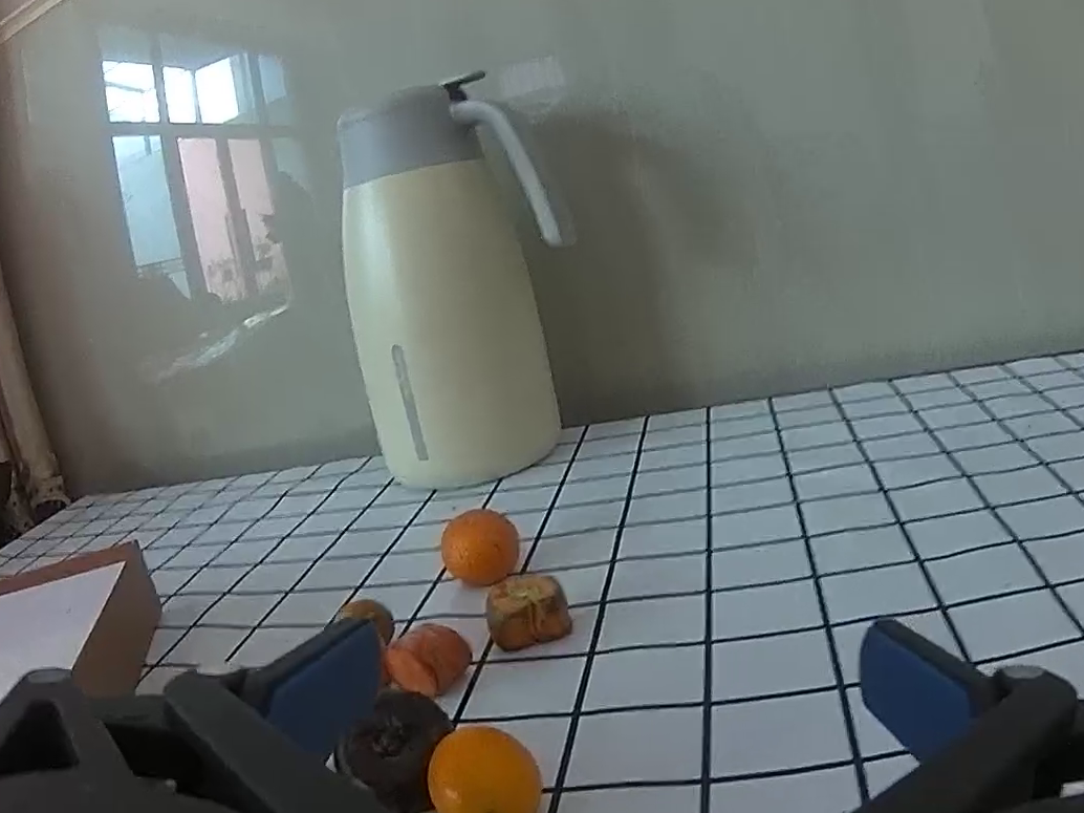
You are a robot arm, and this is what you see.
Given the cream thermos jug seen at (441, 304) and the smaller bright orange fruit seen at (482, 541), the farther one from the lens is the cream thermos jug.
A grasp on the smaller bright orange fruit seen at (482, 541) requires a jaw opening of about 4 cm.
